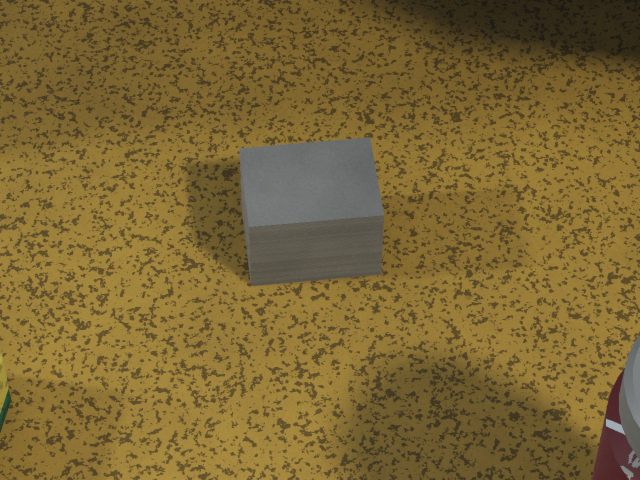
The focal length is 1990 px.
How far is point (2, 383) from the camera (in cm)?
63.4
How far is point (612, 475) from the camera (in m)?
0.522
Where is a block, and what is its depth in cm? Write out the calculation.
Position in the image: (311, 211)
Edge pixels: (243, 217), (381, 205)
Span in pixels = √((381 − 243)² + (217 − 205)²) = 139 px
Physical span ≈ 4.6 cm
Distance from the camera = focal length × physical span ÷ span in pixels = 1990 × 4.6 ÷ 139 = 65.9 cm
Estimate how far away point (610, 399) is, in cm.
52.7
